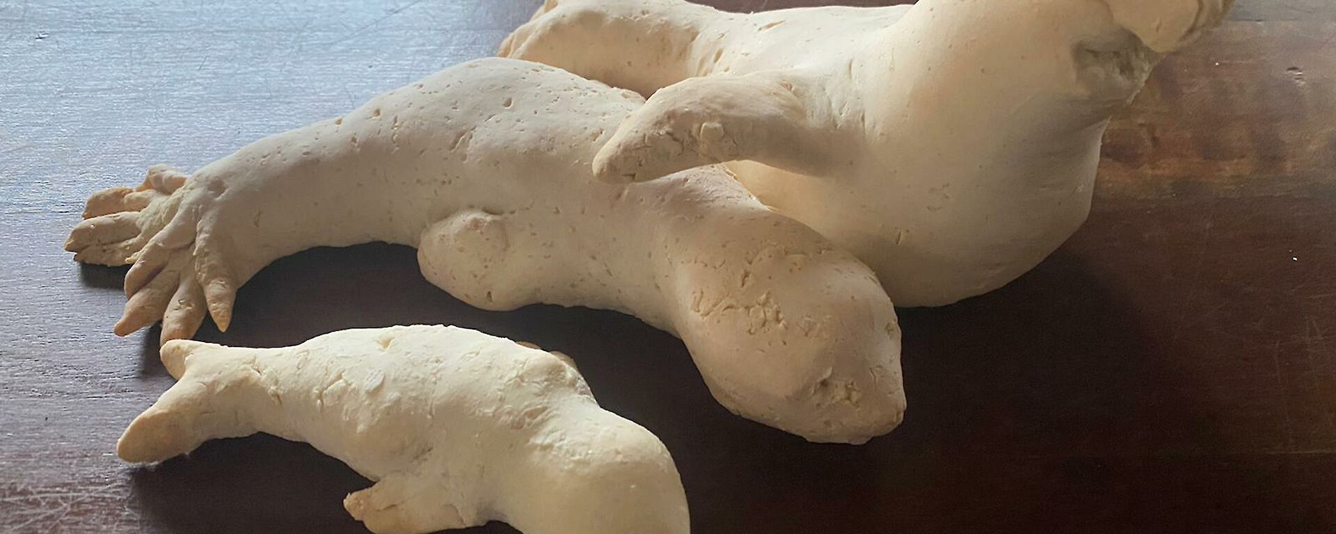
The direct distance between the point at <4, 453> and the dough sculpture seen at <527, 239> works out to 4.8 inches.
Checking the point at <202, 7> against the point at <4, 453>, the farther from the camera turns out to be the point at <202, 7>.
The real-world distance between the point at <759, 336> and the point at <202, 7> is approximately 9.4 inches.
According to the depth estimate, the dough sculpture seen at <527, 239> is 14.6 inches from the camera.
